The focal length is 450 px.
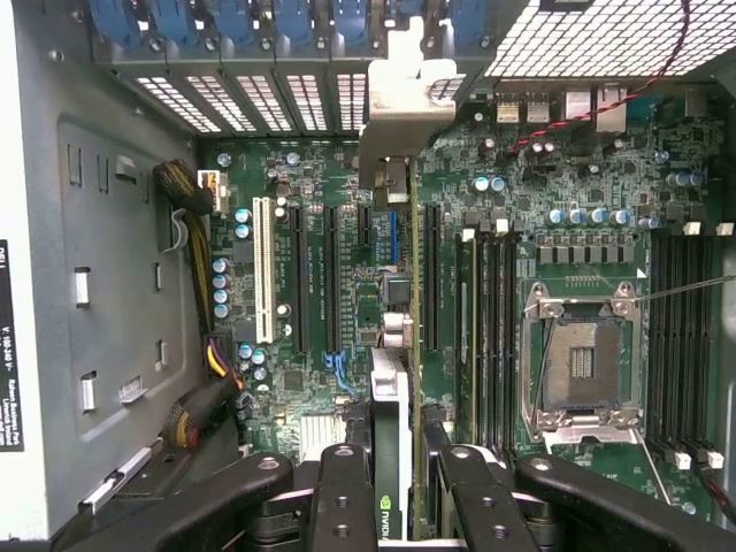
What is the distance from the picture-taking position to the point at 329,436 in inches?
11.08

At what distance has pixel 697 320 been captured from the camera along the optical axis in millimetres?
287

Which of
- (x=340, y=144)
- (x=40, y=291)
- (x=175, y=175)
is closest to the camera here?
(x=40, y=291)

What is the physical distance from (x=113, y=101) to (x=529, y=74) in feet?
0.652

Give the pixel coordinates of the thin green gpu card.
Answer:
[392,414]

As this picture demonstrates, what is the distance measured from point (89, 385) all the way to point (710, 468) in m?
0.341

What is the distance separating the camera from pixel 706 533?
75mm

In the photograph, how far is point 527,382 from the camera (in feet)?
0.937

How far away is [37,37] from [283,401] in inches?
8.48

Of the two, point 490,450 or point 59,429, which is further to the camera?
point 490,450

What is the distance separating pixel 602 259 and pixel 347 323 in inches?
6.42

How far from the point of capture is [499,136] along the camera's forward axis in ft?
0.902

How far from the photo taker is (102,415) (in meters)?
0.170

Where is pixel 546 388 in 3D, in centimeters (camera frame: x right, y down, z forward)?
(11.4, 6.7, 28.5)

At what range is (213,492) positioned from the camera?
9.0 cm

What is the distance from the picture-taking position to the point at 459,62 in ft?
0.566

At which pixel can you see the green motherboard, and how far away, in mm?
(312, 288), 280 mm

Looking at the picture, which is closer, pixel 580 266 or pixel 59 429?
pixel 59 429

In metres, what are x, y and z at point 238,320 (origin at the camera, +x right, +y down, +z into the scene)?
(-0.079, 0.024, 0.280)
